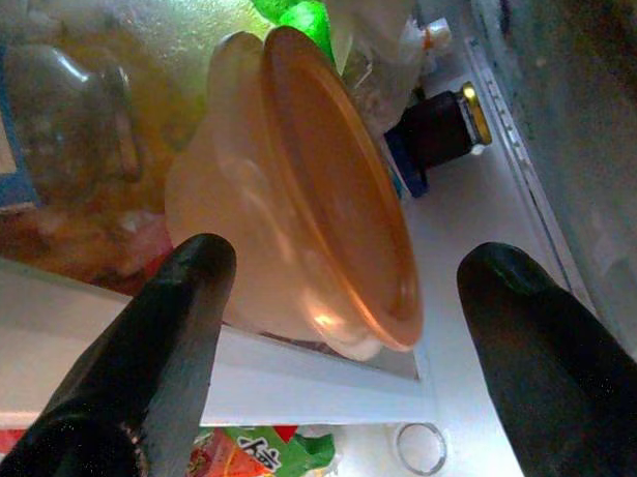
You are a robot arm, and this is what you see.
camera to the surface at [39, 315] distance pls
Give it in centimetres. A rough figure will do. The distance from the camera to the surface at [39, 315] is 9 centimetres.
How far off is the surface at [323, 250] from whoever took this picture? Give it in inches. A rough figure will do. In this image, the depth of the surface at [323, 250] is roughly 5 inches.
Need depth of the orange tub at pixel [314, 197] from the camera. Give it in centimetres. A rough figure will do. In this image, the depth of the orange tub at pixel [314, 197] is roughly 13 centimetres.
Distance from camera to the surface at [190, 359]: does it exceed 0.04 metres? yes
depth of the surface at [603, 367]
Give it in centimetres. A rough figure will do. The camera sees the surface at [603, 367] at a depth of 6 centimetres.
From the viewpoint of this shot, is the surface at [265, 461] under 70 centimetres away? yes
